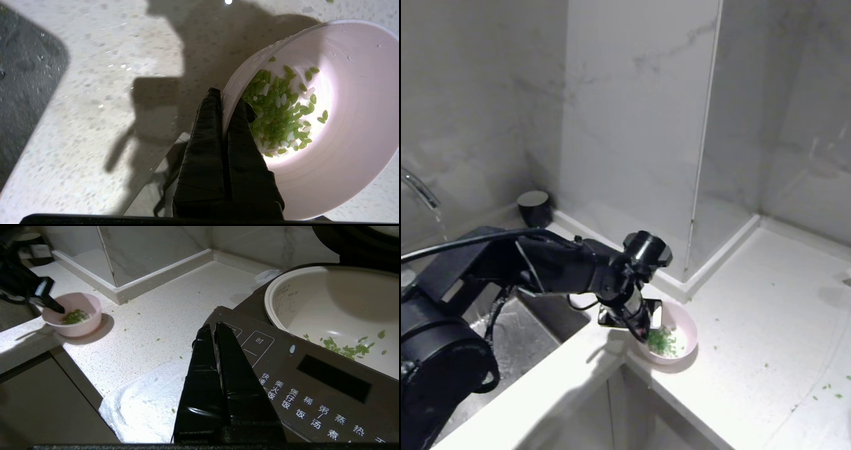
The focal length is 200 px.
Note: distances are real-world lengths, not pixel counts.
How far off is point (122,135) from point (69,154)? roughly 5.0 cm
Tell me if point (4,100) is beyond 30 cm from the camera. no
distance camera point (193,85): roughly 17.4 cm
